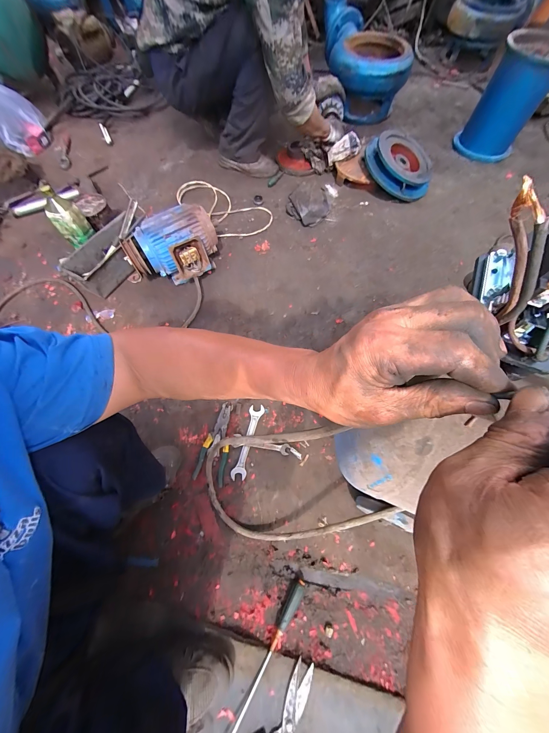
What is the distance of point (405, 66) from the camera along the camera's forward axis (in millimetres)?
1195

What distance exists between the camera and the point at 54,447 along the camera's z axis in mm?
243

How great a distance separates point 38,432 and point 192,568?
1.635 ft

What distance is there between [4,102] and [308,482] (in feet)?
6.89

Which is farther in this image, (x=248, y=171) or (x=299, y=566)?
(x=248, y=171)

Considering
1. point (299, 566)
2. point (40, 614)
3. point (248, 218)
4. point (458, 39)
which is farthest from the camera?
point (458, 39)

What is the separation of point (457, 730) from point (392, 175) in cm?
136.6

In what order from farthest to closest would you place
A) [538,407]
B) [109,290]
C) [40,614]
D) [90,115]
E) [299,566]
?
[90,115]
[109,290]
[299,566]
[40,614]
[538,407]

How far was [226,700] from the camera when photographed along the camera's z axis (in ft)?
1.49

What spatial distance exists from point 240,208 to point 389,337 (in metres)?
1.12

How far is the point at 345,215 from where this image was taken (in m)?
1.03

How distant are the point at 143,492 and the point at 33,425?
1.118 ft

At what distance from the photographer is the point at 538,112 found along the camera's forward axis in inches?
53.29

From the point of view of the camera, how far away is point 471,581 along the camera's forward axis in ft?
0.33

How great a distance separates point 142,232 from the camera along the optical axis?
770 mm

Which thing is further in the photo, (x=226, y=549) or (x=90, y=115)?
(x=90, y=115)

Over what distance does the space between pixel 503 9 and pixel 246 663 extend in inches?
123.03

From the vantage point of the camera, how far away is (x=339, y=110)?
1.21 m

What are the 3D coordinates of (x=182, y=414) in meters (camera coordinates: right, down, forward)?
(-0.251, 0.132, 0.695)

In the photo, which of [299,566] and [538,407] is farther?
[299,566]

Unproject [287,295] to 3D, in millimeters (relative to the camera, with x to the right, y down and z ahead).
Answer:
(44, -236, 843)

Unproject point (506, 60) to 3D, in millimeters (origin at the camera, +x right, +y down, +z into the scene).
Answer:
(935, -1235, 1030)

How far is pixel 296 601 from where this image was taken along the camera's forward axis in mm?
518
